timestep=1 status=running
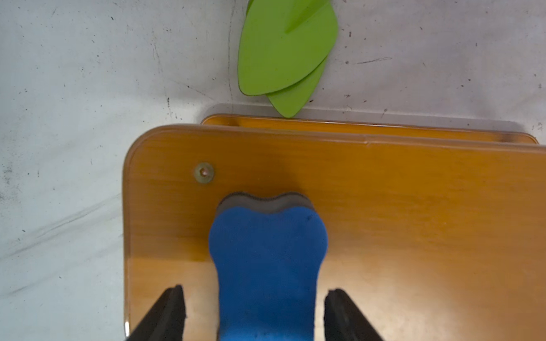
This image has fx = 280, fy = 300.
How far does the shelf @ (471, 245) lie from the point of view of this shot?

The estimated depth of the shelf @ (471, 245) from the camera is 12 cm.

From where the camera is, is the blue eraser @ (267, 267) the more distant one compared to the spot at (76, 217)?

Nope.

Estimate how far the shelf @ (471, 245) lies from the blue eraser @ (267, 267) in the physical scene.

The blue eraser @ (267, 267) and the shelf @ (471, 245) sit about 8 cm from each other.

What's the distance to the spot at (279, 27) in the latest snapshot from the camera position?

The estimated depth of the spot at (279, 27) in the latest snapshot from the camera is 22 cm.

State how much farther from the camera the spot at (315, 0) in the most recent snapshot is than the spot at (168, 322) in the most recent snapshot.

The distance from the camera to the spot at (315, 0) in the most recent snapshot minus the distance to the spot at (168, 322) in the most recent snapshot comes out to 14 cm.

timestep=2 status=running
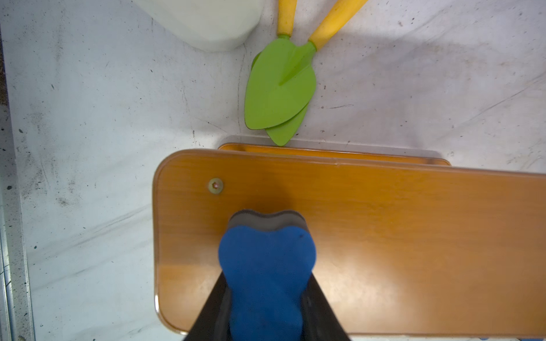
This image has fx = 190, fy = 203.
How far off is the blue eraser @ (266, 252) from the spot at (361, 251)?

The vector from the spot at (361, 251) to the blue eraser @ (266, 252) has a length of 6 cm.

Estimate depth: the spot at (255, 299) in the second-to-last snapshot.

From the lens, the spot at (255, 299) in the second-to-last snapshot is about 9 cm away.

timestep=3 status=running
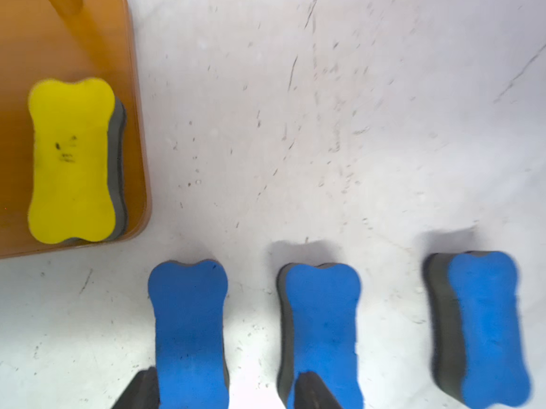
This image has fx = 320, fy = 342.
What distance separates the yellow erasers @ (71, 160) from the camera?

Judging by eye, the yellow erasers @ (71, 160) are 13 cm from the camera.

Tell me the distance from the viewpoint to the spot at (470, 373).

The spot at (470, 373) sits 17 cm from the camera.

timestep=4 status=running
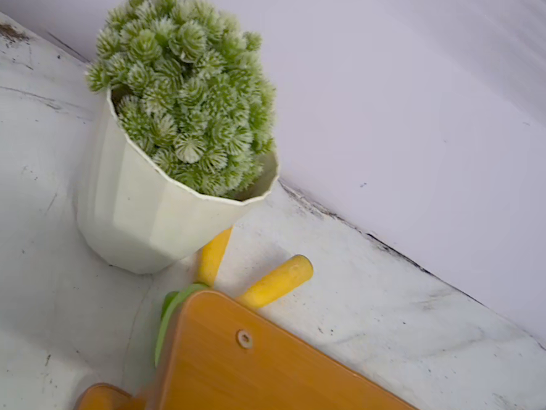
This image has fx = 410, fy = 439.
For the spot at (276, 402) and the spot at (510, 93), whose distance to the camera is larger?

Of the spot at (276, 402) and the spot at (510, 93), the camera is farther from the spot at (510, 93).

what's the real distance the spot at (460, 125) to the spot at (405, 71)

distance from the spot at (460, 125) to the spot at (405, 71) is roughly 9 cm

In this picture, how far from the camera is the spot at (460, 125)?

Seen from the camera, the spot at (460, 125) lies at a depth of 51 cm.

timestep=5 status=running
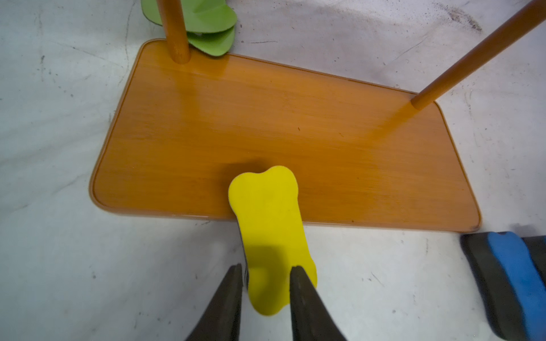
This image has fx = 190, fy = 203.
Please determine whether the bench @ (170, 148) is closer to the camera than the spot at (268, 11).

Yep.

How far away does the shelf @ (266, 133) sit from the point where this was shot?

The shelf @ (266, 133) sits 15 cm from the camera.

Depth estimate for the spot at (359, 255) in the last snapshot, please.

The spot at (359, 255) in the last snapshot sits 14 cm from the camera.

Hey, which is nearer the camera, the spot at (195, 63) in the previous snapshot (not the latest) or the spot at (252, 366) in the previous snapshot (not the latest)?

Of the spot at (195, 63) in the previous snapshot (not the latest) and the spot at (252, 366) in the previous snapshot (not the latest), the camera is closer to the spot at (252, 366) in the previous snapshot (not the latest).

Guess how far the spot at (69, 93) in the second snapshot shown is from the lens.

The spot at (69, 93) in the second snapshot shown is at a depth of 22 cm.

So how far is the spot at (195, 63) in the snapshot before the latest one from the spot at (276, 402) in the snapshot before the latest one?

The Euclidean distance from the spot at (195, 63) in the snapshot before the latest one to the spot at (276, 402) in the snapshot before the latest one measures 18 cm.

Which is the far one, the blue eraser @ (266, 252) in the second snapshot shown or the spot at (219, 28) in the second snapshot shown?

Seen from the camera, of the blue eraser @ (266, 252) in the second snapshot shown and the spot at (219, 28) in the second snapshot shown the further one is the spot at (219, 28) in the second snapshot shown.

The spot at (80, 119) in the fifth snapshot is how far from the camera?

The z-distance from the camera to the spot at (80, 119) in the fifth snapshot is 13 cm.

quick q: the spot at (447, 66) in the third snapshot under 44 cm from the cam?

Yep.

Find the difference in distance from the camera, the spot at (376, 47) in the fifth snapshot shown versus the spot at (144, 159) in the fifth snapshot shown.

Compared with the spot at (144, 159) in the fifth snapshot shown, the spot at (376, 47) in the fifth snapshot shown is farther from the lens by 12 cm.

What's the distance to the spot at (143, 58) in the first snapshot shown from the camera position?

The spot at (143, 58) in the first snapshot shown has a depth from the camera of 23 cm.

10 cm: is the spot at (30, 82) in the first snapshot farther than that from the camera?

Yep.

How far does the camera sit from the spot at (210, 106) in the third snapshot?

Relative to the camera, the spot at (210, 106) in the third snapshot sits at a depth of 18 cm.

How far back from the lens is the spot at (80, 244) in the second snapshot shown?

The estimated depth of the spot at (80, 244) in the second snapshot shown from the camera is 24 cm.

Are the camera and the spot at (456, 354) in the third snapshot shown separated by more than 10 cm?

Yep.

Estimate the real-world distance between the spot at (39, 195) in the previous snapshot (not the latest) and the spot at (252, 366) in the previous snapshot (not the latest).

The estimated distance from the spot at (252, 366) in the previous snapshot (not the latest) to the spot at (39, 195) in the previous snapshot (not the latest) is 24 cm.

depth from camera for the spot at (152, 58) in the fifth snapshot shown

The z-distance from the camera to the spot at (152, 58) in the fifth snapshot shown is 15 cm.

